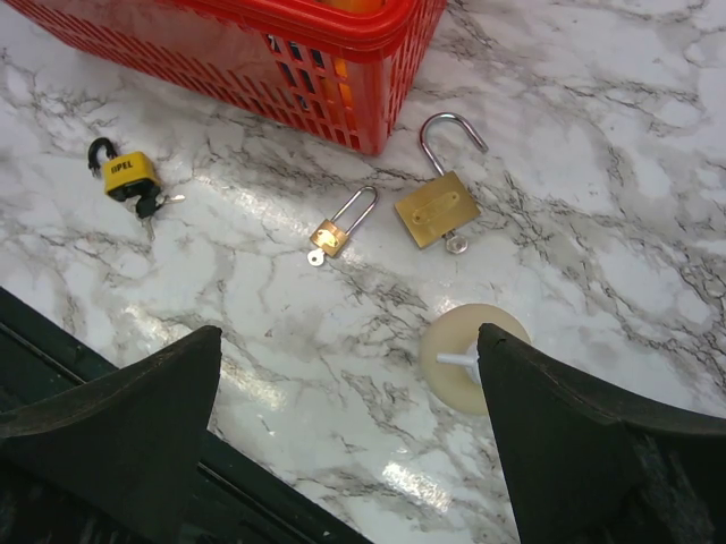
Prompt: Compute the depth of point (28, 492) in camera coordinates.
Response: Measured from the camera, point (28, 492) is 64mm away.

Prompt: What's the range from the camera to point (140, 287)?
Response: The depth of point (140, 287) is 451mm.

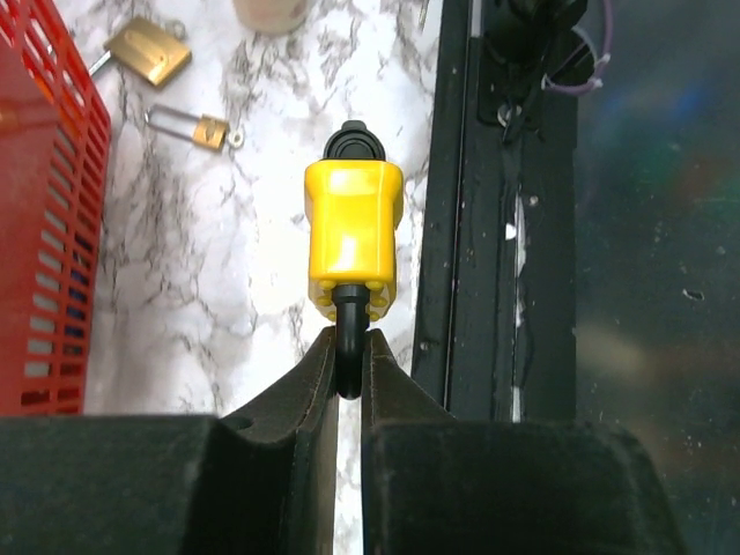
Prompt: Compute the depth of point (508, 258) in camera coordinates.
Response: Measured from the camera, point (508, 258) is 456mm away.

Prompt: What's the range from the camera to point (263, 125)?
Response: The depth of point (263, 125) is 453mm.

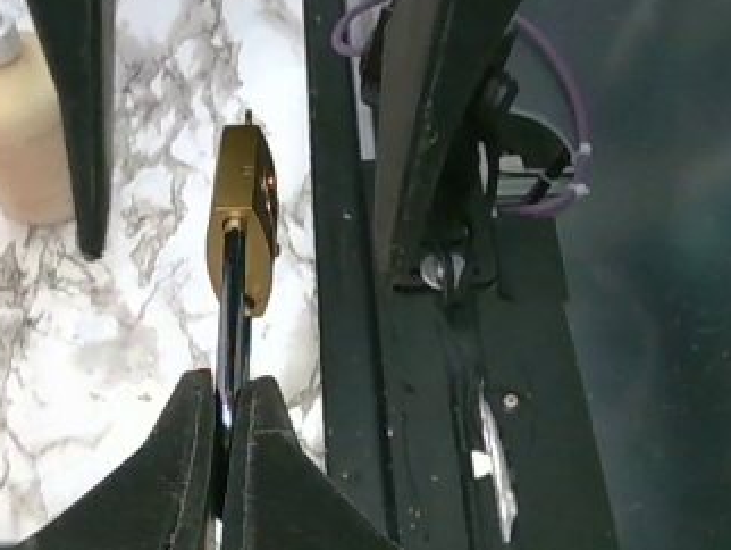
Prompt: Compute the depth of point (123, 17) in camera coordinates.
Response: Measured from the camera, point (123, 17) is 709mm away.

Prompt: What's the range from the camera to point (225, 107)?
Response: The depth of point (225, 107) is 664mm.

